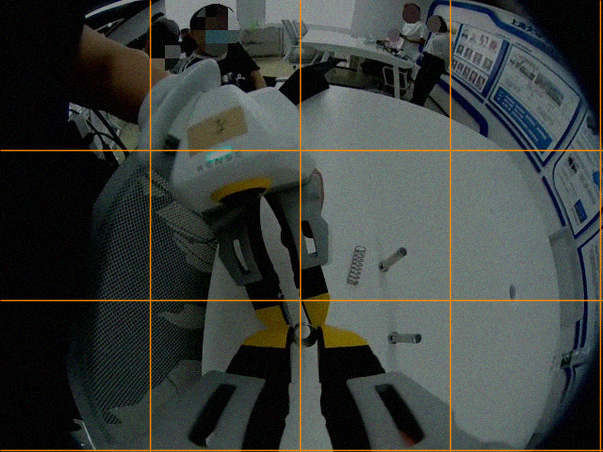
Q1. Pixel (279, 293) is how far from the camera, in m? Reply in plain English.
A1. Pixel (279, 293) has a depth from the camera of 0.149 meters.

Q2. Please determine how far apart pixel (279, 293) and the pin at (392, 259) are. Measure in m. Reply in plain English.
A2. The distance from pixel (279, 293) to the pin at (392, 259) is 0.150 meters.

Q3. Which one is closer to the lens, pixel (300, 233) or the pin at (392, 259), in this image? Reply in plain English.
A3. In the depth comparison of pixel (300, 233) and the pin at (392, 259), the closer one is pixel (300, 233).

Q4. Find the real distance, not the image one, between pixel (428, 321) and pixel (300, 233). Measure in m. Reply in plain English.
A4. Pixel (428, 321) and pixel (300, 233) are 0.240 meters apart.

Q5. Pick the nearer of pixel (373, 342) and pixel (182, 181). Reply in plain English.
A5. Checking pixel (373, 342) against pixel (182, 181), the one with less depth is pixel (182, 181).

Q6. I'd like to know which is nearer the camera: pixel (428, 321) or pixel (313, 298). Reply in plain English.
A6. Between pixel (428, 321) and pixel (313, 298), the lens is nearest to pixel (313, 298).

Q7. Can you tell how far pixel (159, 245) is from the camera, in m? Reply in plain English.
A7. The camera is separated from pixel (159, 245) by 0.202 meters.

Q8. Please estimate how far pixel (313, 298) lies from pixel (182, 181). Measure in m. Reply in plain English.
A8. Pixel (313, 298) and pixel (182, 181) are 0.116 meters apart.

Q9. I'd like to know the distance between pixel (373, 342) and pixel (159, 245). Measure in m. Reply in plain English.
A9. The 3D distance between pixel (373, 342) and pixel (159, 245) comes to 0.296 meters.

